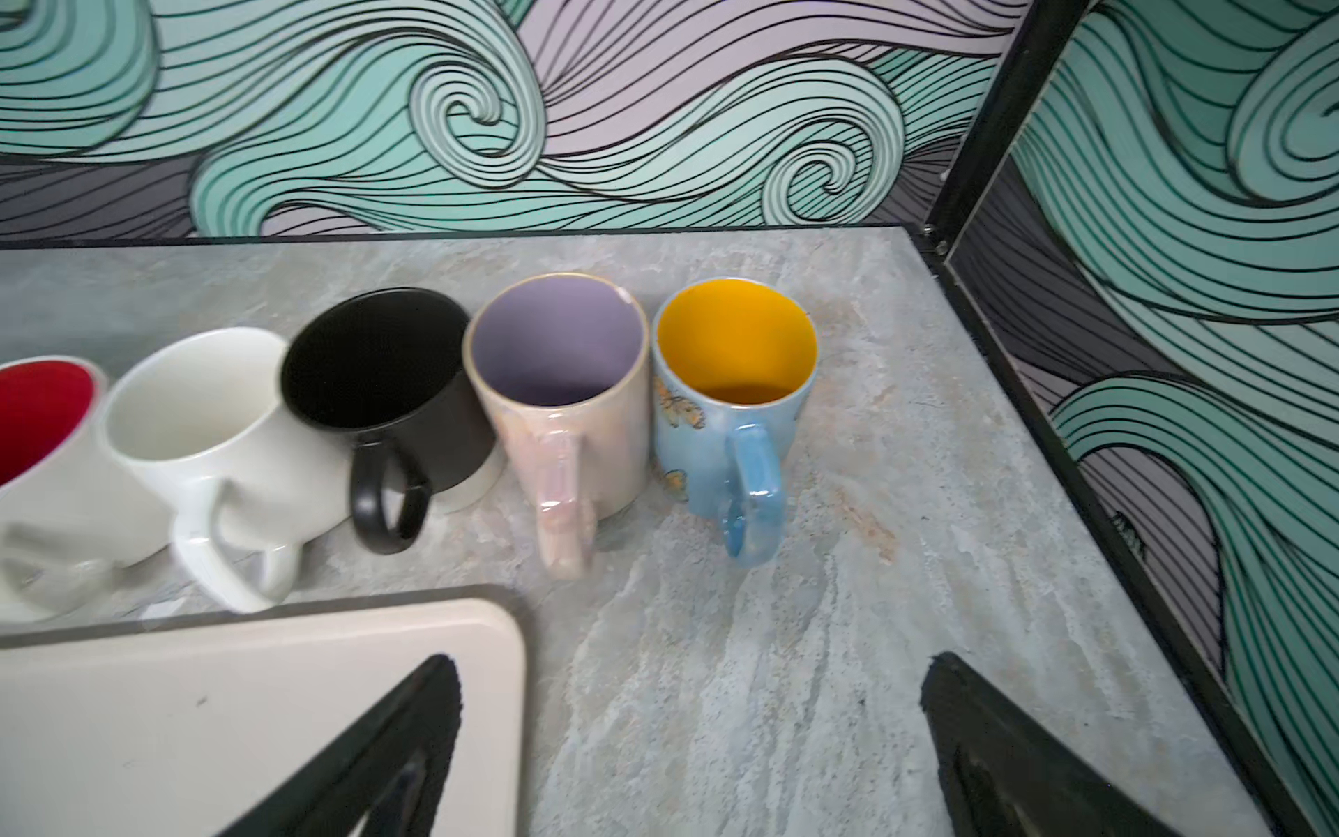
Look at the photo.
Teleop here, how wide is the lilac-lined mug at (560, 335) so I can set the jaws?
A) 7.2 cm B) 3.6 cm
A
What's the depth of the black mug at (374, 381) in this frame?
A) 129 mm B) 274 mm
B
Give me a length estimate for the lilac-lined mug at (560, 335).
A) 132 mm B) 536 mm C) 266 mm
A
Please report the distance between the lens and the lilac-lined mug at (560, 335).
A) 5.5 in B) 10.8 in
B
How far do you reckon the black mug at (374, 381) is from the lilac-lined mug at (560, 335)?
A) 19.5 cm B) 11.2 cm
B
